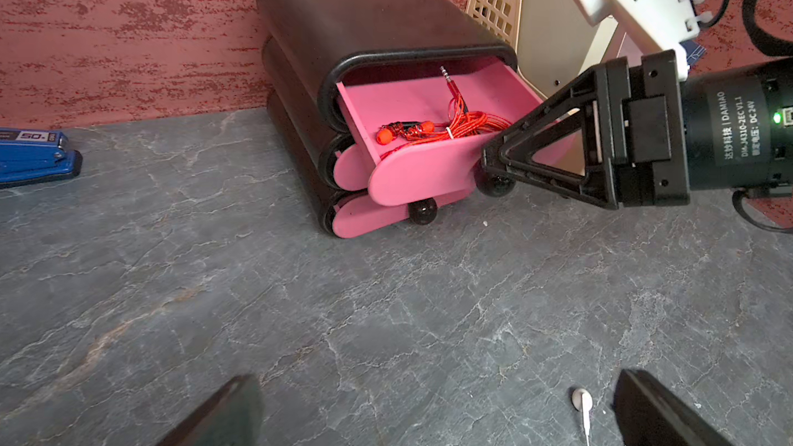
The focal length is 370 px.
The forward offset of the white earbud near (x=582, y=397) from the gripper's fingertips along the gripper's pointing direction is 13.6 cm.
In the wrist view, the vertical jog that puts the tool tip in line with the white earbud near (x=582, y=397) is 20.1 cm down.
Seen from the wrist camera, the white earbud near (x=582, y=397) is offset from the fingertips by 11.7 cm right.
